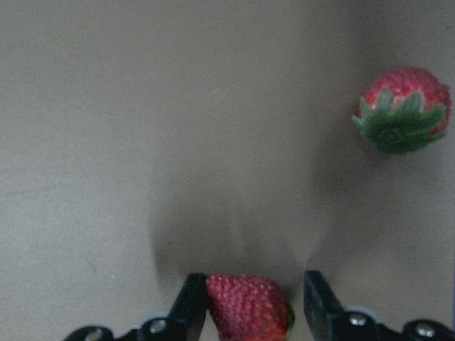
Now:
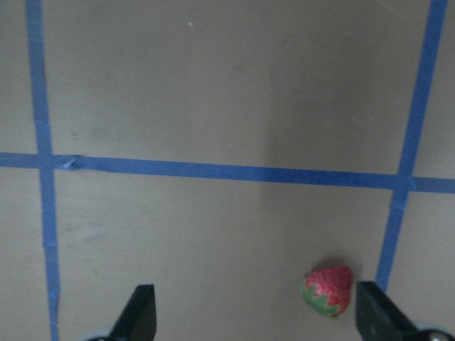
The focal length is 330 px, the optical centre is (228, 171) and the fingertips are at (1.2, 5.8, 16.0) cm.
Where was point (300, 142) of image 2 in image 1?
out of view
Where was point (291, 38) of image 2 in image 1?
out of view
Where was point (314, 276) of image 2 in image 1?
[380, 82]
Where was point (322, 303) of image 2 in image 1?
[415, 107]
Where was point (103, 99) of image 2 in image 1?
out of view
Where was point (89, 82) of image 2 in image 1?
out of view
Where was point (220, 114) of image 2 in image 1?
out of view
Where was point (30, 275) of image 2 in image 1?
out of view
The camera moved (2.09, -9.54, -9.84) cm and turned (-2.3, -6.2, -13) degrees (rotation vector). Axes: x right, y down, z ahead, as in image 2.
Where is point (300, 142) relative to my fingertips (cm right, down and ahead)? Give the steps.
Same point in image 1: out of view, so can't triangulate
Depth ≈ 21.1 cm
Right of the camera = (x - centre x) · depth / focal length = (300 - 228) · 21.1 / 330 = 4.6 cm
Down from the camera = (y - centre y) · depth / focal length = (142 - 171) · 21.1 / 330 = -1.9 cm
Offset = (right, down, depth) - fingertips = (4.6, -1.9, 21.1) - (1.2, 5.8, 16.0) = (3.4, -7.7, 5.1) cm
Between the fingers? no
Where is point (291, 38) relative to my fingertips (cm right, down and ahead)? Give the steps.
Same point in image 1: out of view, so can't triangulate
Depth ≈ 19.6 cm
Right of the camera = (x - centre x) · depth / focal length = (291 - 228) · 19.6 / 330 = 3.7 cm
Down from the camera = (y - centre y) · depth / focal length = (38 - 171) · 19.6 / 330 = -7.9 cm
Offset = (right, down, depth) - fingertips = (3.7, -7.9, 19.6) - (1.2, 5.8, 16.0) = (2.5, -13.7, 3.6) cm
Between the fingers? no
